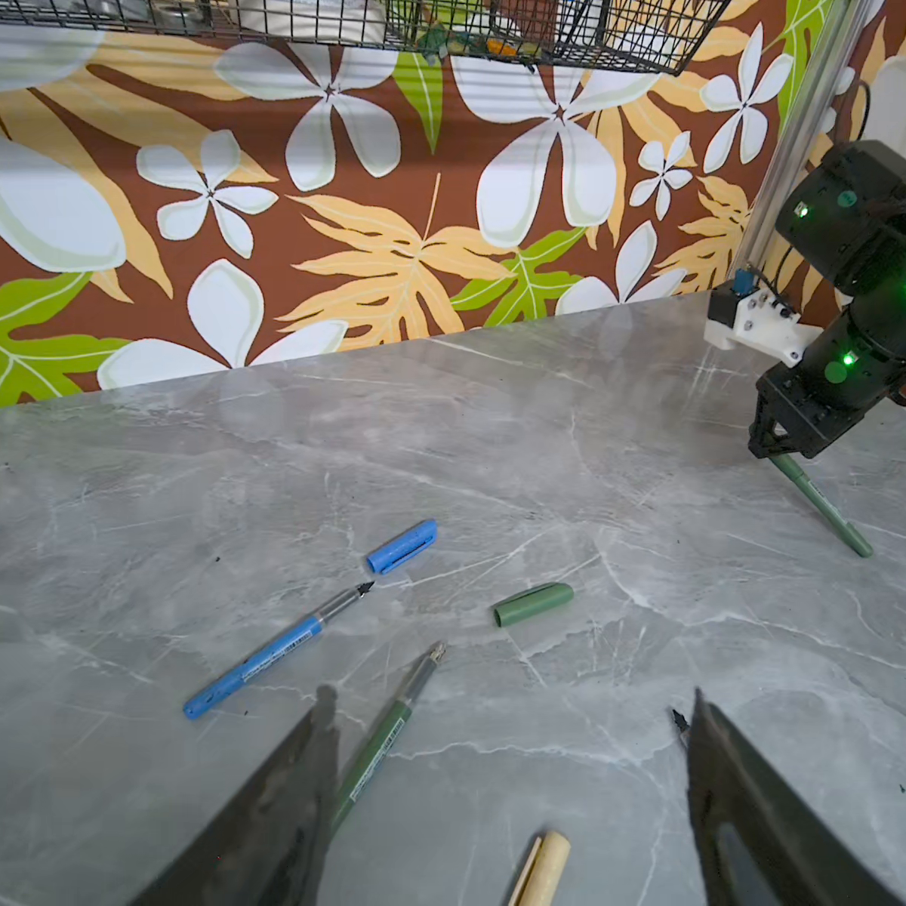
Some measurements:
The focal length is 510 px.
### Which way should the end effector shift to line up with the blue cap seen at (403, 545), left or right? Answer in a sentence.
To center on the blue cap seen at (403, 545), the arm must translate left.

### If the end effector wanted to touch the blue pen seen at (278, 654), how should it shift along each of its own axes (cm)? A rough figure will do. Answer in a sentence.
In the tool frame, the offset from the fingertips to the blue pen seen at (278, 654) is 14 centimetres left, 16 centimetres down and 16 centimetres forward.

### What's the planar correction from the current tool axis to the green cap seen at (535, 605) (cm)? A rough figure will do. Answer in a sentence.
To center the green cap seen at (535, 605) on the tool axis, the gripper moves 2 centimetres right and 16 centimetres down.

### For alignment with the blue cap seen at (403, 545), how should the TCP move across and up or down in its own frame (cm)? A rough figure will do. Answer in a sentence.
The alignment correction needed for the blue cap seen at (403, 545) in the gripper's frame is 8 centimetres left and 14 centimetres down.

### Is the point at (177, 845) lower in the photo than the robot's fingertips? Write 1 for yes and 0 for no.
1.

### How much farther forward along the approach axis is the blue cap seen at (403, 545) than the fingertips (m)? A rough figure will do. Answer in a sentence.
Counting only the direction the gripper points, the blue cap seen at (403, 545) is ahead of the jaw tips by 0.24 metres.

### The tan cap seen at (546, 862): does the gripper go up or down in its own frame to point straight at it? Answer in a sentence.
For pointing at the tan cap seen at (546, 862), the required vertical shift in the tool frame is down.

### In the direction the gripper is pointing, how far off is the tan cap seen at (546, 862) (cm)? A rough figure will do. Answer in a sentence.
The tan cap seen at (546, 862) lies ahead of the gripper tips, along the gripper axis, by 7 centimetres.

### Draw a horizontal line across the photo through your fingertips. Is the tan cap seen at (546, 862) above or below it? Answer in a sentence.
The tan cap seen at (546, 862) appears below the fingertips in the photo.

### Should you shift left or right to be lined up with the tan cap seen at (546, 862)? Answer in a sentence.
Relative to the end effector, the tan cap seen at (546, 862) falls on the right.

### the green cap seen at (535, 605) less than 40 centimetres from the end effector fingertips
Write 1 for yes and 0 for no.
1

